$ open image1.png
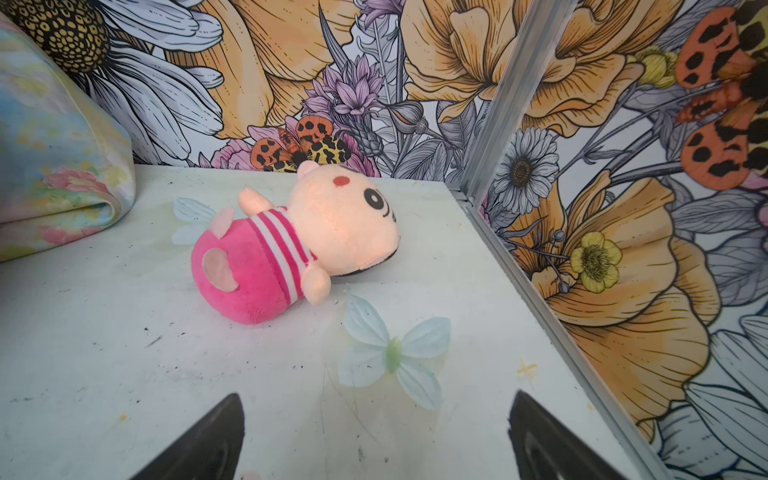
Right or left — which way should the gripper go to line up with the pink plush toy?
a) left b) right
a
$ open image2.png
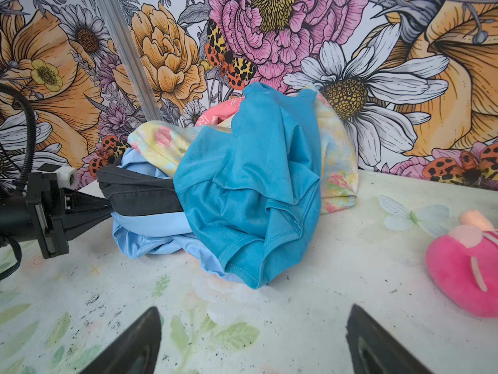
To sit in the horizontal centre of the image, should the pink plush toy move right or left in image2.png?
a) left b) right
a
